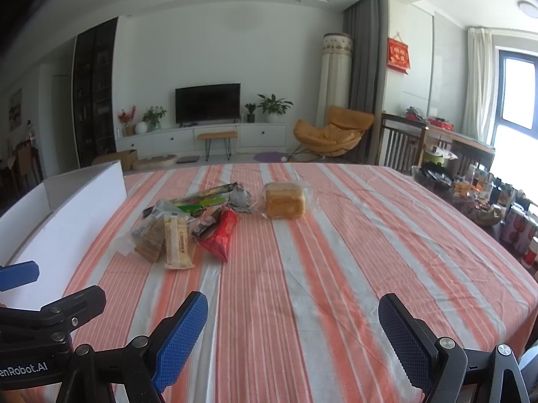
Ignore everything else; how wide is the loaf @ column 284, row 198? 7.0 cm
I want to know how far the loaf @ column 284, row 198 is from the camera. 39.9 cm
